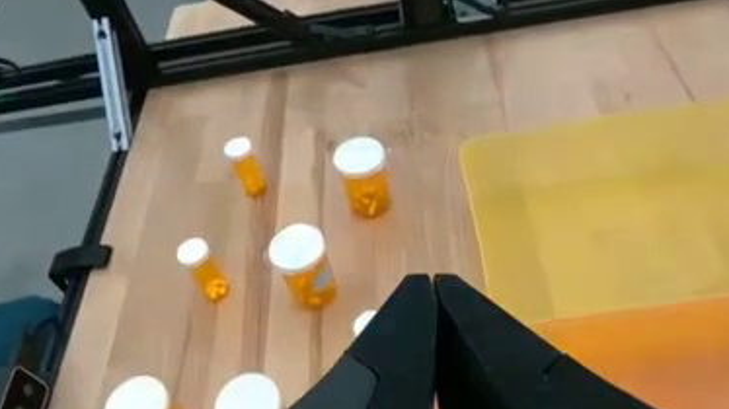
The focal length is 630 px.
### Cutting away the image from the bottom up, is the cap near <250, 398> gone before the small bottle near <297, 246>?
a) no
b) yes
b)

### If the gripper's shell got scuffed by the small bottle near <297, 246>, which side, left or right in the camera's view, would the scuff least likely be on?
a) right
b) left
a)

